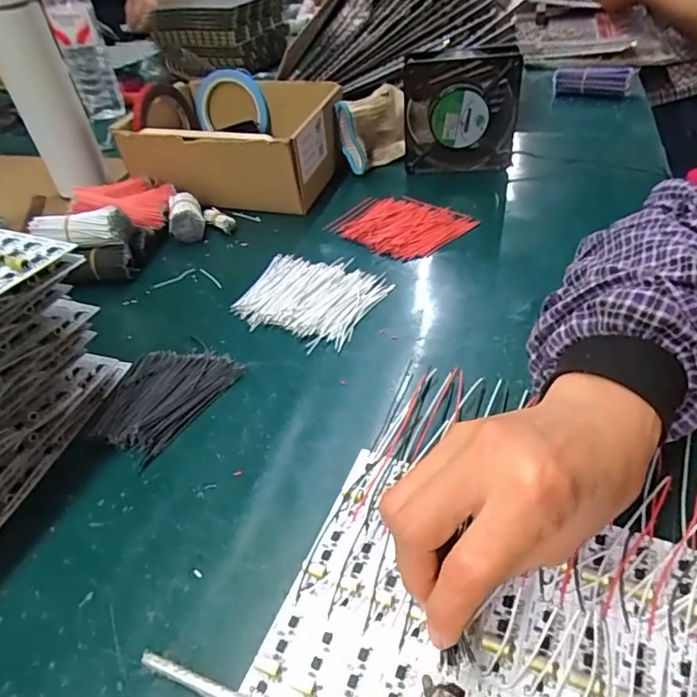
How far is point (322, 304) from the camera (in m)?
0.430
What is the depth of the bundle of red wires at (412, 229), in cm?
50.9
